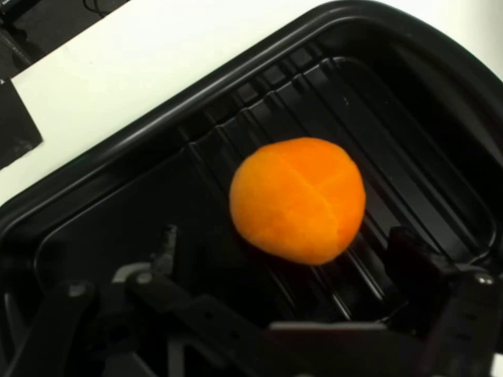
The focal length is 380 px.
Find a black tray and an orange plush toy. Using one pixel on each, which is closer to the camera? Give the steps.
Black tray: at (132, 139), depth ≈ 18.2 cm
Orange plush toy: at (301, 201), depth ≈ 14.7 cm
Compare the depths: 14.7 < 18.2
Answer: orange plush toy
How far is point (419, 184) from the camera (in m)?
0.185
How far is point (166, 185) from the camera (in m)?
0.201
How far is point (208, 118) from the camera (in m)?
0.195
